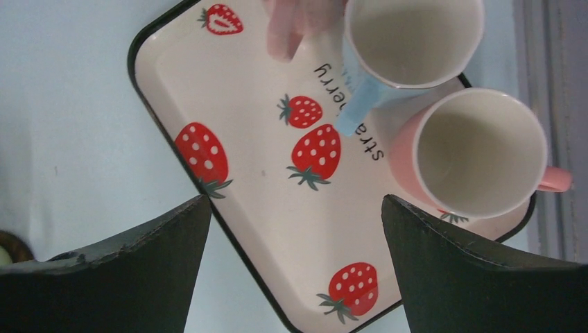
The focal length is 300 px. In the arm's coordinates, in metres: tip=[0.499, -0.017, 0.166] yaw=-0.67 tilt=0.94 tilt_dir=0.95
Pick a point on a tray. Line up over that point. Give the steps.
Tray: pixel (225, 97)
Going straight down, the gripper lands at: (306, 193)
Offset right in the image ≈ -0.079 m
Offset up in the image ≈ 0.095 m
Image right, in the arm's axes = (cos(yaw), sin(yaw)) = (cos(-0.67), sin(-0.67)) = (0.784, -0.621)
Image up, in the arm's axes = (-sin(yaw), cos(yaw)) = (0.621, 0.784)
Move = offset right × image right + offset up × image up = -0.079 × (0.784, -0.621) + 0.095 × (0.621, 0.784) = (-0.003, 0.124) m
Goal = tip + move = (0.499, -0.017) + (-0.003, 0.124) = (0.496, 0.107) m
Length of the move = √((-0.003)² + 0.124²) = 0.124 m
Lined up before moving (within 0.02 m)? 0.124 ≥ 0.02, so no
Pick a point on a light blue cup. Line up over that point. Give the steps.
Light blue cup: pixel (399, 23)
Going straight down, the gripper lands at: (306, 193)
Offset right in the image ≈ 0.079 m
Offset up in the image ≈ 0.138 m
Image right, in the arm's axes = (cos(yaw), sin(yaw)) = (cos(-0.67), sin(-0.67)) = (0.784, -0.621)
Image up, in the arm's axes = (-sin(yaw), cos(yaw)) = (0.621, 0.784)
Move = offset right × image right + offset up × image up = 0.079 × (0.784, -0.621) + 0.138 × (0.621, 0.784) = (0.148, 0.059) m
Goal = tip + move = (0.499, -0.017) + (0.148, 0.059) = (0.647, 0.042) m
Length of the move = √(0.148² + 0.059²) = 0.159 m
Lined up before moving (within 0.02 m)? 0.159 ≥ 0.02, so no
